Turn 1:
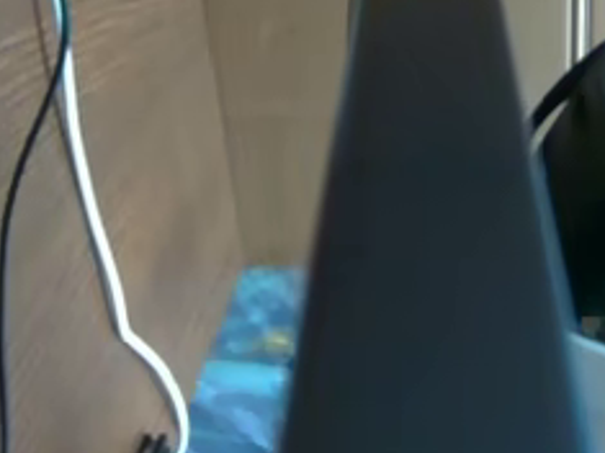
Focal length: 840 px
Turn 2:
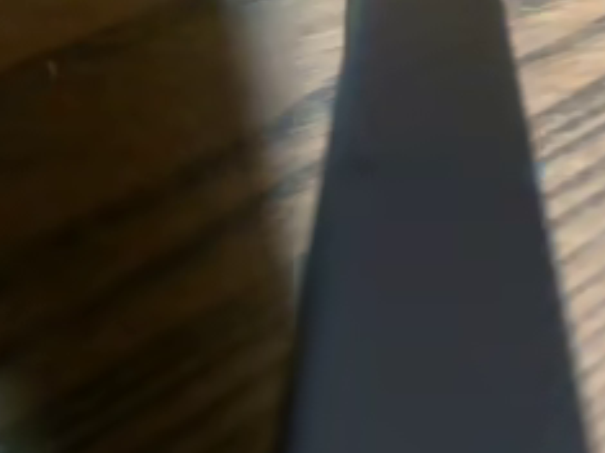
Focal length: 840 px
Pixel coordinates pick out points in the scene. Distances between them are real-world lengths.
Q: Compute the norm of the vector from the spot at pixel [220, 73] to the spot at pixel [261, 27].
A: 0.7 cm
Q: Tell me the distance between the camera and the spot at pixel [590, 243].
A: 14.9 cm
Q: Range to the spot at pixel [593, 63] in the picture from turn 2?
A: 13.1 cm
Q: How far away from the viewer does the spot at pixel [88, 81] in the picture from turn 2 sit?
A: 8.8 cm
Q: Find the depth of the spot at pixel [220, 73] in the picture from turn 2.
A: 9.6 cm
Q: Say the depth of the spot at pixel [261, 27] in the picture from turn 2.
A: 9.7 cm
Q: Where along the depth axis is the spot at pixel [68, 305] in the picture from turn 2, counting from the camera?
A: 9.7 cm
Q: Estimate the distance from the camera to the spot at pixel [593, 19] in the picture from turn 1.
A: 91.2 cm
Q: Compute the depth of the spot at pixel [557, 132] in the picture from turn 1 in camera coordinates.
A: 24.2 cm
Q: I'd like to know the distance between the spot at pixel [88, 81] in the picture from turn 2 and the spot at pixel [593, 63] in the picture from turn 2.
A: 8.2 cm
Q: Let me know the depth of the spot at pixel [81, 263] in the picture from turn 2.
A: 9.6 cm
